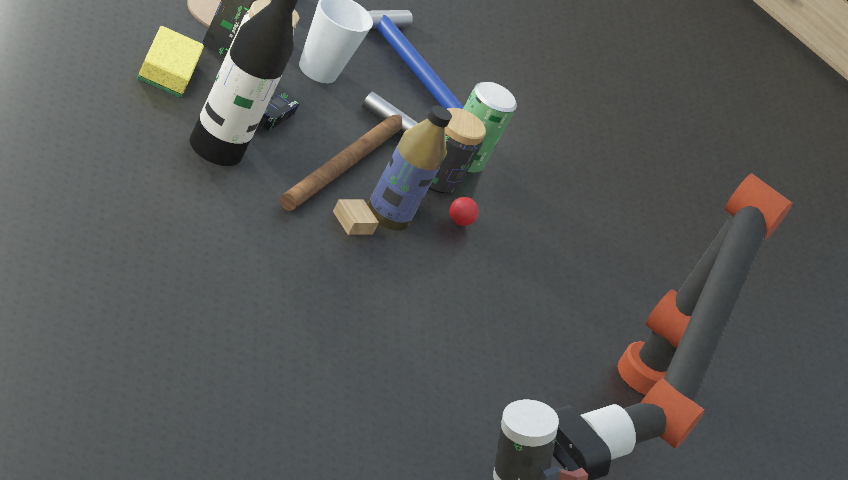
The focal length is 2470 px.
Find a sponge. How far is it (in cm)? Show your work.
Location: (170, 62)
Endpoints: (149, 52), (192, 71)
Size in pixels = sqrt((192 - 149)^2 + (71 - 52)^2) = 47 px
Actual size: about 6.4 cm
Distance = focal length * actual size / size in pixels = 2470 * 6.4 / 47 = 336.3 cm
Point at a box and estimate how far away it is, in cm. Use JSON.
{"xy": [278, 111], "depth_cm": 342.4}
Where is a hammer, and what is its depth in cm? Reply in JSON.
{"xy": [352, 152], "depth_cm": 341.6}
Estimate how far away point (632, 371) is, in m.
3.294
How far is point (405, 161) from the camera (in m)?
3.298
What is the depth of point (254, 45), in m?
3.200
